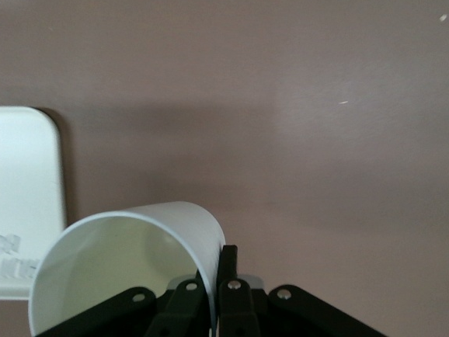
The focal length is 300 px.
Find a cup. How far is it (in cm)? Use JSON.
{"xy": [112, 251], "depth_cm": 17.2}
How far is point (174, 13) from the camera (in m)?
0.308
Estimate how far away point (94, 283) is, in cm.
15.6
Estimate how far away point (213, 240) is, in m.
0.158
